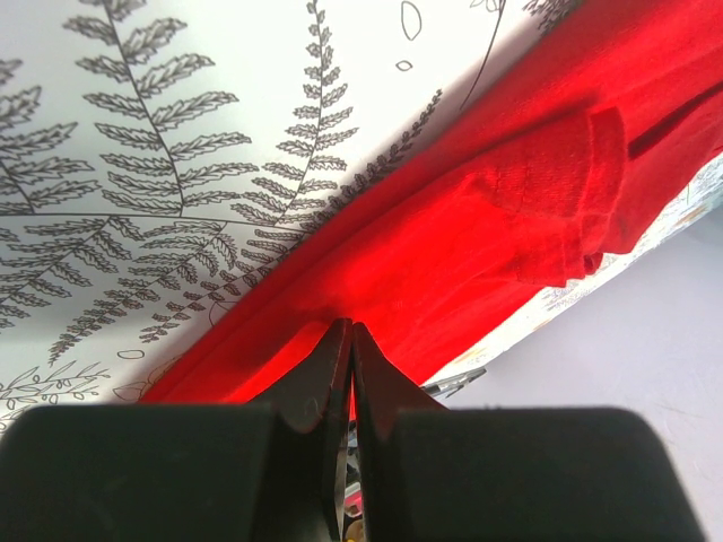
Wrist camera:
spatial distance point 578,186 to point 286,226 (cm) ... 8
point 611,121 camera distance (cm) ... 12
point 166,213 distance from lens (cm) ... 9
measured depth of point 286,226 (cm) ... 11
